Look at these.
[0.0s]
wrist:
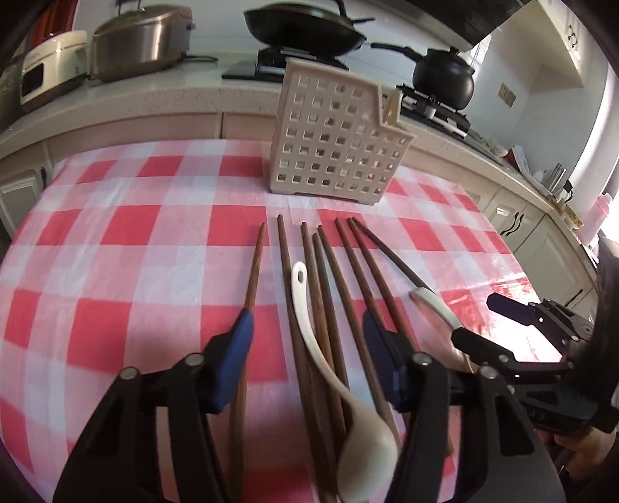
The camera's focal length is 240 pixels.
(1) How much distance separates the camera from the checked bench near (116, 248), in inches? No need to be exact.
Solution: 6 in
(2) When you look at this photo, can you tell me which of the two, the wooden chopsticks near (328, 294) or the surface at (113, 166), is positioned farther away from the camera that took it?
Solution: The surface at (113, 166)
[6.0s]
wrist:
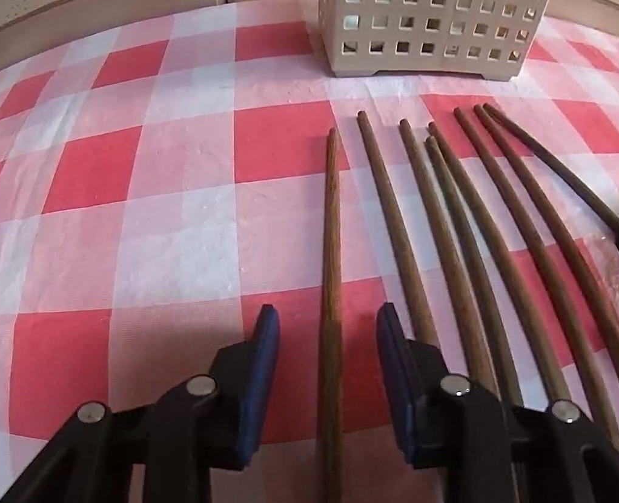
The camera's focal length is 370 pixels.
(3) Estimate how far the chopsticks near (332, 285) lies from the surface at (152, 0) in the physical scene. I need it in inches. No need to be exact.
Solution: 12 in
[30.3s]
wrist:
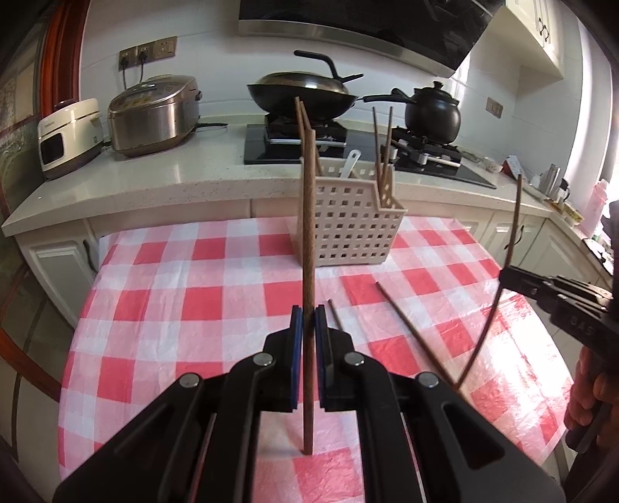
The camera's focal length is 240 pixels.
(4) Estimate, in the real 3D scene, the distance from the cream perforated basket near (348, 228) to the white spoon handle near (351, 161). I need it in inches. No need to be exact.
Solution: 4 in
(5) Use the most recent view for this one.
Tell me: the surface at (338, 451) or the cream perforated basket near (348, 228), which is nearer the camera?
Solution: The surface at (338, 451)
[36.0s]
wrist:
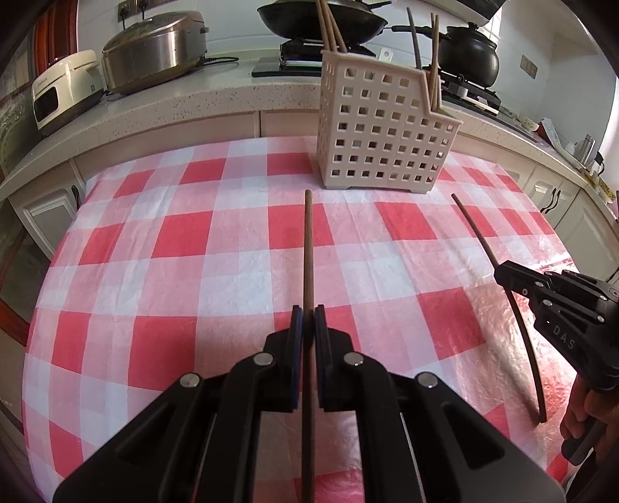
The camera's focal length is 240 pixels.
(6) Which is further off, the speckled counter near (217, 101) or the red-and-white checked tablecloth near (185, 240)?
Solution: The speckled counter
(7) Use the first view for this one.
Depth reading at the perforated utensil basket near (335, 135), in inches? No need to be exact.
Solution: 9 in
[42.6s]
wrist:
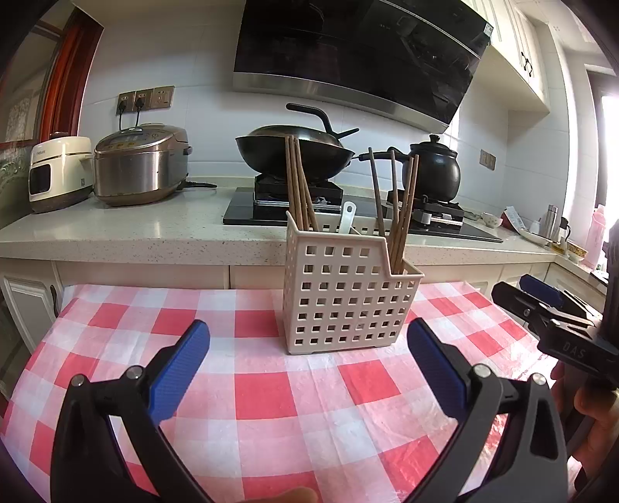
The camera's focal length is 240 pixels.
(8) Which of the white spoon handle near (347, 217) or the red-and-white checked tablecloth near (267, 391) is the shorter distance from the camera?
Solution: The red-and-white checked tablecloth
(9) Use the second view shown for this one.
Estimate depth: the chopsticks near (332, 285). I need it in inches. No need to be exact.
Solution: 6 in
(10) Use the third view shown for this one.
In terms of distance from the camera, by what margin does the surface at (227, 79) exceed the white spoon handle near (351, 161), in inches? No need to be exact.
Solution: 14 in
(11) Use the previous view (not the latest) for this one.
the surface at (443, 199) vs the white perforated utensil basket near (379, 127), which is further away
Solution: The surface at (443, 199)
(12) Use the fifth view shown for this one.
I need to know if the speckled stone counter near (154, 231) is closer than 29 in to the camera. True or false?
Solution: True
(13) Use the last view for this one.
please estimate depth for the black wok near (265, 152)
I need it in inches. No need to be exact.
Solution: 19 in
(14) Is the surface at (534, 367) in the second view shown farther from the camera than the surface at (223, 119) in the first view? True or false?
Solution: False
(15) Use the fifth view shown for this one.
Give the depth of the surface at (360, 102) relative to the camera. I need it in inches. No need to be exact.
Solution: 30 in
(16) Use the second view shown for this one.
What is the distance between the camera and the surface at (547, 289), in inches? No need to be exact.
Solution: 6 in
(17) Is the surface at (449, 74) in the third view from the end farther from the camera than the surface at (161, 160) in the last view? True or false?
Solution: True
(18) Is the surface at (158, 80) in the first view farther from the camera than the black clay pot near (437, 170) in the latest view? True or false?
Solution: False
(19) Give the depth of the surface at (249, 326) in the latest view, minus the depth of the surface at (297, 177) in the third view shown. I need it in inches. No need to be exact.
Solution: -4 in
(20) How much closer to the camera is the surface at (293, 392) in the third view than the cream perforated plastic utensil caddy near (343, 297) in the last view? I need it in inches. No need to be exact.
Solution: 7 in
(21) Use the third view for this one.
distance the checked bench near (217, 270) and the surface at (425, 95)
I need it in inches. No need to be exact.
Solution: 32 in
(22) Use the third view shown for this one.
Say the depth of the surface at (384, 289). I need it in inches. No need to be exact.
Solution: 14 in
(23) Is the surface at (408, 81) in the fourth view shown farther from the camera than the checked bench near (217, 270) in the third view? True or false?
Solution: False
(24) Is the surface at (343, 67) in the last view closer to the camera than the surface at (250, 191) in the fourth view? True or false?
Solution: False
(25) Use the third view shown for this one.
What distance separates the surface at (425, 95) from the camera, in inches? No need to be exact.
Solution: 23 in
